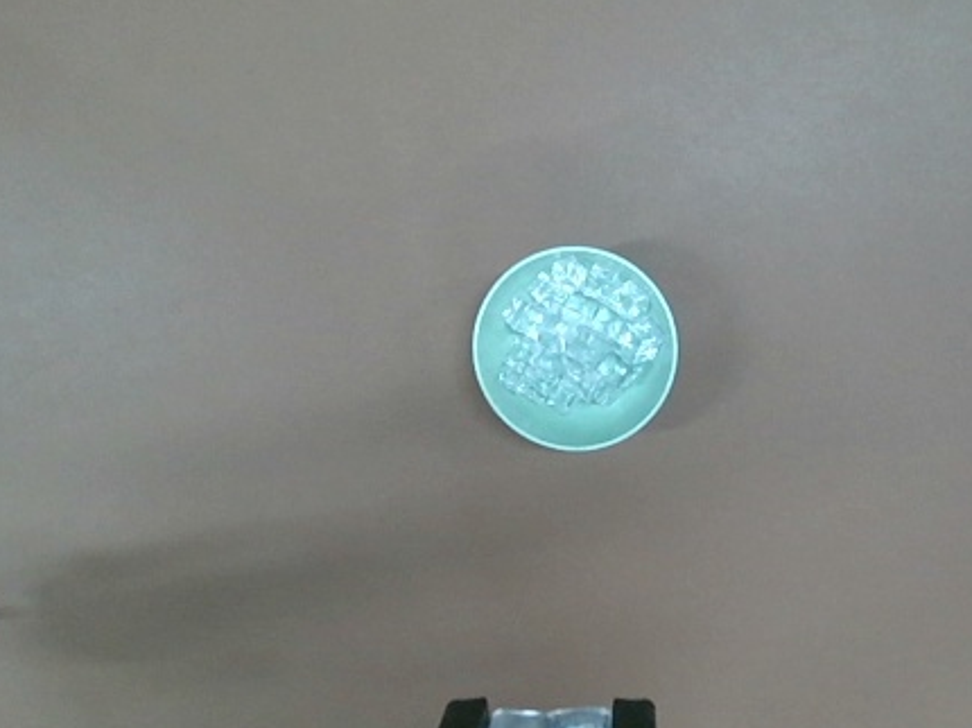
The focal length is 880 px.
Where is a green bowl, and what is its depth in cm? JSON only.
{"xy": [588, 426], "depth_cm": 60.5}
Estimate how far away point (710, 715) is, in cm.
68.2
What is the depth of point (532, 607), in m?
0.671
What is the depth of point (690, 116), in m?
0.587
